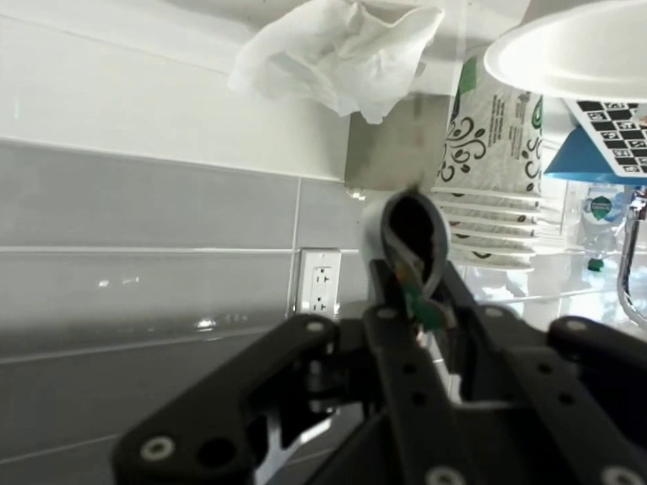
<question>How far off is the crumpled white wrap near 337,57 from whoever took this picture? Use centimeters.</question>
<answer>36.5cm</answer>
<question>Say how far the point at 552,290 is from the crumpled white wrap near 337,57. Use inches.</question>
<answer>38.0in</answer>
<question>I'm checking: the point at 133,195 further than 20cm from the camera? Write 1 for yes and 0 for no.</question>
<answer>1</answer>
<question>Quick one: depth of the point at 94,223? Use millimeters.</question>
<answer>504mm</answer>
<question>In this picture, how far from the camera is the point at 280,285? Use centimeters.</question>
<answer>66.4cm</answer>
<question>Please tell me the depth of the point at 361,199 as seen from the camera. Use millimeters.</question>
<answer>721mm</answer>
